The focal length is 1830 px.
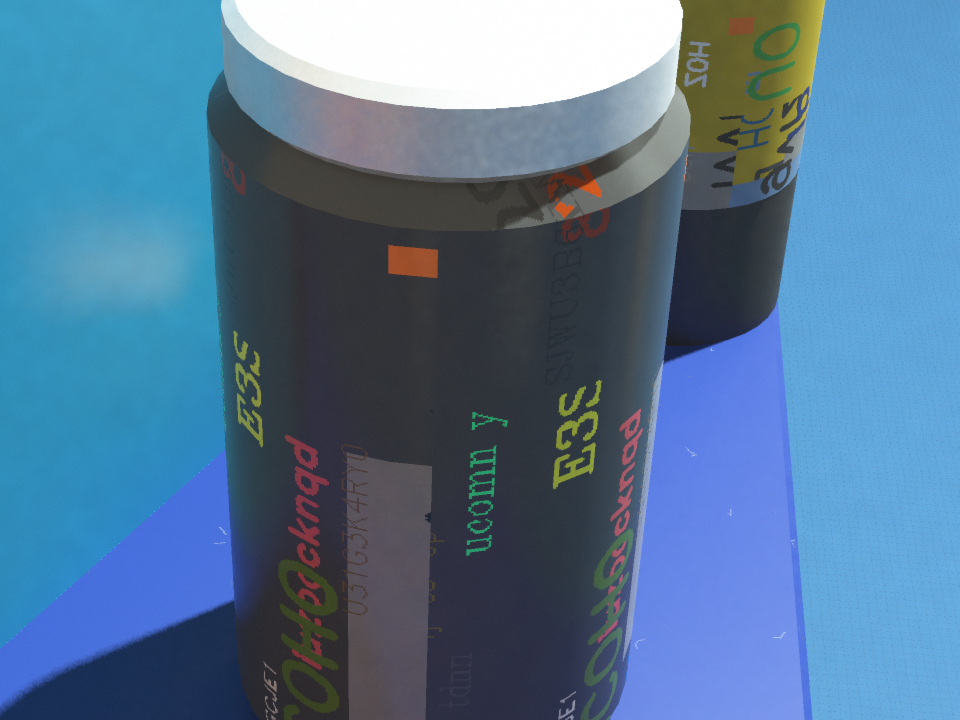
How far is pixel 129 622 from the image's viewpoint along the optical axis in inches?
14.74

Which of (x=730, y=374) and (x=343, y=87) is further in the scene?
(x=730, y=374)

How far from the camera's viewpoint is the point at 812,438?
1718 mm

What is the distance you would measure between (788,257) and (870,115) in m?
0.364

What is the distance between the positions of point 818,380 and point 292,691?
1510 mm

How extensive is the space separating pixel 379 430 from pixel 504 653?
53 mm

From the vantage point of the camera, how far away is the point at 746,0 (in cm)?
40.8

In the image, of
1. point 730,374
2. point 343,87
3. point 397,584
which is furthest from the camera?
point 730,374

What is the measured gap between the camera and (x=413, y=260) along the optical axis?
0.870 ft

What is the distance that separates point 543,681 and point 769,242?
169 mm

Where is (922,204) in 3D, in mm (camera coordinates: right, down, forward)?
(503, -177, 2079)

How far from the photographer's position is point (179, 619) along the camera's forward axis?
14.79 inches

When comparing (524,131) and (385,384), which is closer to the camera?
(524,131)

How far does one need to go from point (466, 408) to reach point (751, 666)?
120 millimetres

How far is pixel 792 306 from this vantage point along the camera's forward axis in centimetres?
189.9

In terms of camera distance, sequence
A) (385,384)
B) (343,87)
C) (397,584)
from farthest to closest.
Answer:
(397,584)
(385,384)
(343,87)

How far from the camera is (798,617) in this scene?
38.4 cm

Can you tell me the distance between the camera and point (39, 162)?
1.080 feet

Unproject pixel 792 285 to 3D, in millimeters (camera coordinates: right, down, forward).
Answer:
(330, -79, 1931)

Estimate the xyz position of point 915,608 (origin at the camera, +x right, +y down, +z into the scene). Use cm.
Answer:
(36.5, 20.8, 153.4)

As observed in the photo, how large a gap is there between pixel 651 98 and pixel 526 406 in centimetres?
5.1

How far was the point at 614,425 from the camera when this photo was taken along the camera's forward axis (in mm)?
298

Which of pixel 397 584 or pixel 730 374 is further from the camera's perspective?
pixel 730 374
